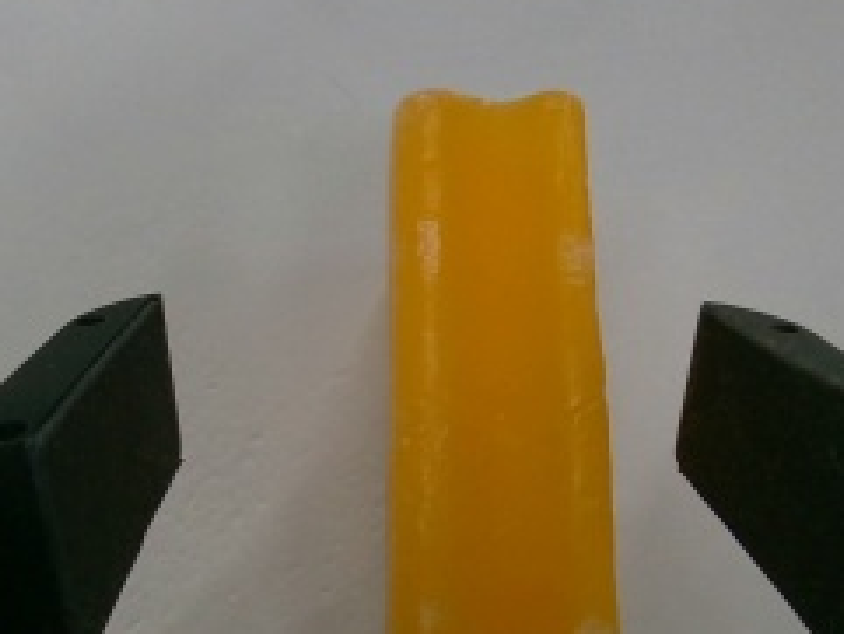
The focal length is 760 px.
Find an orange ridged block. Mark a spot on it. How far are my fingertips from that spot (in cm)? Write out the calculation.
Where the fingertips would meet: pixel (412, 335), depth ≈ 10.8 cm
Orange ridged block: pixel (506, 632), depth ≈ 9.6 cm
Forward = object depth - fingertip depth = 9.6 - 10.8 = -1.2 cm
Right of the fingertips ≈ 1.1 cm
Down from the fingertips ≈ 3.8 cm
Distance = sqrt(forward^2 + right^2 + down^2) = sqrt((-1.2)^2 + 1.1^2 + 3.8^2) = 4.1 cm
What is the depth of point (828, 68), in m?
0.196
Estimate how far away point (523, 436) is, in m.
0.102
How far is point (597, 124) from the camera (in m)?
0.191
